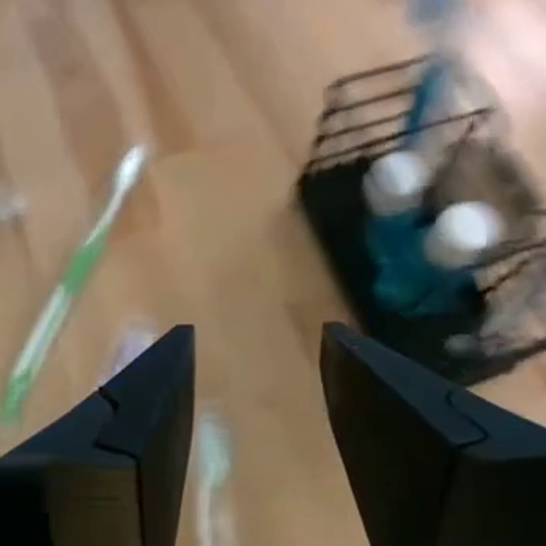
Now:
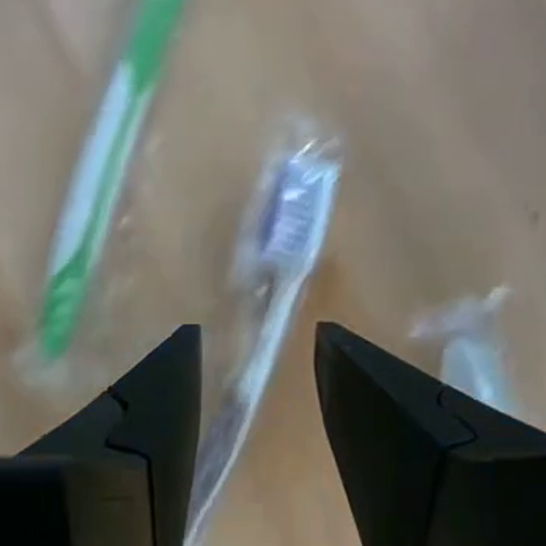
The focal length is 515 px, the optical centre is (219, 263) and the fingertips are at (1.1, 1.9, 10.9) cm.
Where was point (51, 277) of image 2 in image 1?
[12, 380]
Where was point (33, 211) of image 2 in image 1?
[8, 348]
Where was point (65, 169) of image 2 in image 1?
[27, 328]
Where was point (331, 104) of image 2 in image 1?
[156, 309]
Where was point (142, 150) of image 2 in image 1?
[65, 323]
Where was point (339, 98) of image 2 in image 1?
[161, 306]
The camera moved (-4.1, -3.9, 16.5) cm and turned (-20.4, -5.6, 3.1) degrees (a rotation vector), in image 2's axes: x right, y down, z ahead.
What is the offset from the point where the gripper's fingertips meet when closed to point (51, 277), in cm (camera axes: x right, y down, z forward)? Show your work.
Match in image 1: (12, 380)
Lens distortion: small
Without the rotation = (12, 380) rotated by (20.4, 5.6, -3.1) degrees = (73, 203)
Shift in y = 203 - 277 = -74 px
Pixels from centre = 203 - 263 = -60 px
Depth = (focal length * move down - pixels from centre * move ahead) / shift = (515 * (-3.9) - (-60) * 16.5) / (-74) = (-2008.5 - (-990)) / (-74) = -1018.5 / (-74) = 13.8 cm
Right of the camera = (x - centre x) * depth / focal length = (51 - 219) * 13.8 / 515 = -4.5 cm
Down from the camera = (y - centre y) * depth / focal length = (277 - 263) * 13.8 / 515 = 0.4 cm
From the fingertips = (right, down, depth) - fingertips = (-4.5, 0.4, 13.8) - (1.1, 1.9, 10.9) = (-5.6, -1.5, 2.9) cm
Between the fingers? no
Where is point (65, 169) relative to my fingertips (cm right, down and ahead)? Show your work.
Match in image 1: (27, 328)
Lens distortion: small, but there's too little parallax to triangulate reliably
Depth: about 14.9 cm
Right of the camera = (x - centre x) * depth / focal length = (65 - 219) * 14.9 / 515 = -4.5 cm
Down from the camera = (y - centre y) * depth / focal length = (169 - 263) * 14.9 / 515 = -2.7 cm
From the fingertips = (right, down, depth) - fingertips = (-4.5, -2.7, 14.9) - (1.1, 1.9, 10.9) = (-5.6, -4.6, 4.0) cm
Between the fingers? no
